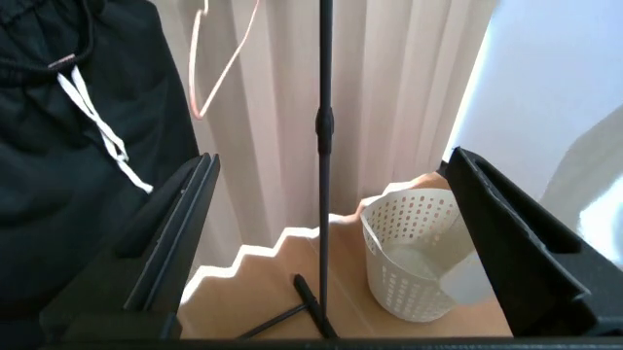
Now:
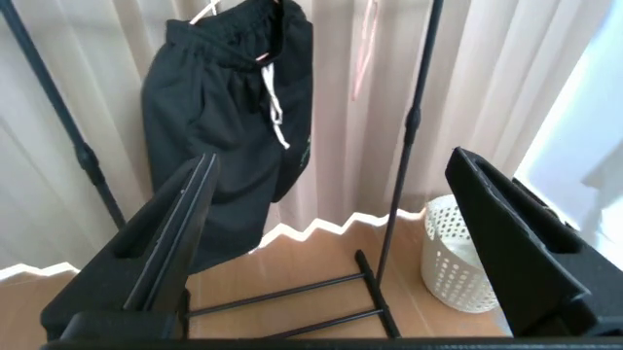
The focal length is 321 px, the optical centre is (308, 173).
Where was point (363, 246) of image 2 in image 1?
[301, 268]
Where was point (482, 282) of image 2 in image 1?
[436, 292]
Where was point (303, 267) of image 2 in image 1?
[234, 310]
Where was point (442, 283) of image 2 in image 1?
[393, 298]
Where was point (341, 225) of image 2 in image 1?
[272, 246]
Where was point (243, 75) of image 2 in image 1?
[17, 92]
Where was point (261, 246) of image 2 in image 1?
[178, 294]
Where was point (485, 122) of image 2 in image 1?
[406, 108]
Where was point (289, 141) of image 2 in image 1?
[154, 179]
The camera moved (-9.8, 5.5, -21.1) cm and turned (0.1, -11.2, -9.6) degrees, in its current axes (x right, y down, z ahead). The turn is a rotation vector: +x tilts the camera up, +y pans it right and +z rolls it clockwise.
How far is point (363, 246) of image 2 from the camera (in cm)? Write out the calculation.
Same point in image 1: (301, 268)
Lens distortion: small
Corrected for the turn = (301, 268) rotated by (-0.1, 11.2, 9.6) degrees = (348, 272)
Shift in y = 272 - 246 = 26 px
Pixels from centre = 272 - 173 = 99 px
Depth = (focal length × move down - pixels from centre × move ahead) / shift = (321 × 5.5 - 99 × (-21.1)) / 26 = (1765.5 - (-2088.9)) / 26 = 3854.4 / 26 = 148.2 cm
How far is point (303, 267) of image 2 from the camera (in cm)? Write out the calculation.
Same point in image 1: (234, 310)
Lens distortion: small
Corrected for the turn = (234, 310) rotated by (-0.1, 11.2, 9.6) degrees = (277, 298)
Shift in y = 298 - 267 = 31 px
Pixels from centre = 298 - 173 = 125 px
Depth = (focal length × move down - pixels from centre × move ahead) / shift = (321 × 5.5 - 125 × (-21.1)) / 31 = (1765.5 - (-2637.5)) / 31 = 4403 / 31 = 142.0 cm
